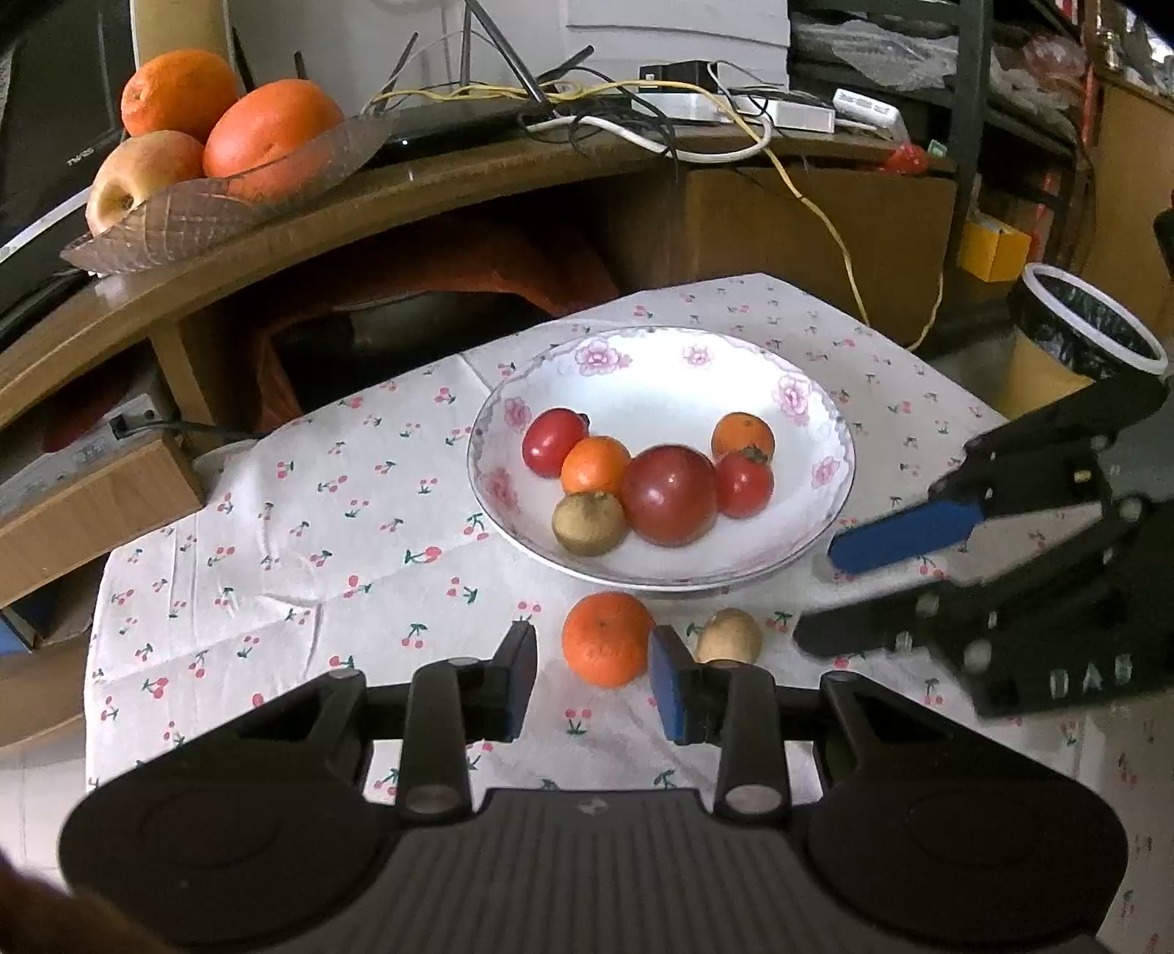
which way does the small tan fruit at 728,635 need to move to get to the cardboard box at 993,251? left or right?
right

I need the cardboard box at 993,251 at the dark red apple. Do I move it left or right in the picture?
left

Seen from the camera, does the small tan fruit at 728,635 have to move closer or farther to get over to the cardboard box at 993,251?
farther

State which way the white flowered plate at 822,412 must move sideways for it to be horizontally centred in the photo.
left

Does the brown fruit at 588,523 have a width above 5 centimeters? Return a boolean.
false

Depth from the camera, the cardboard box at 993,251 as reference: is the brown fruit at 588,523 farther or closer?
closer

